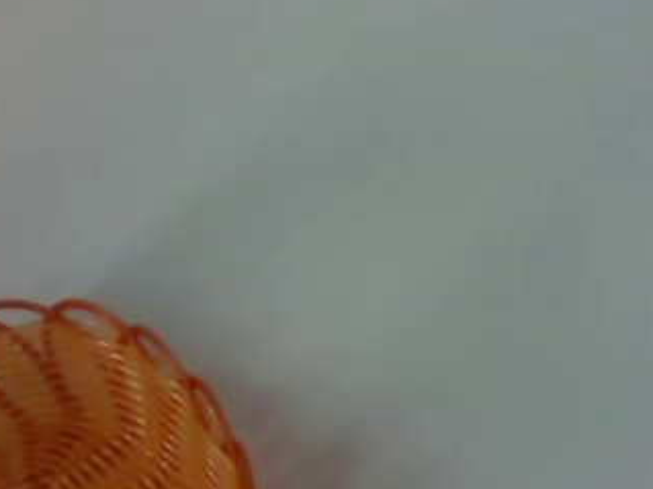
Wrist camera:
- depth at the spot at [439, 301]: 427 mm.
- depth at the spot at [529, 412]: 390 mm.
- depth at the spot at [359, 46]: 516 mm.
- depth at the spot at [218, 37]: 549 mm.
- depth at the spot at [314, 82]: 512 mm.
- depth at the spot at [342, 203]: 469 mm.
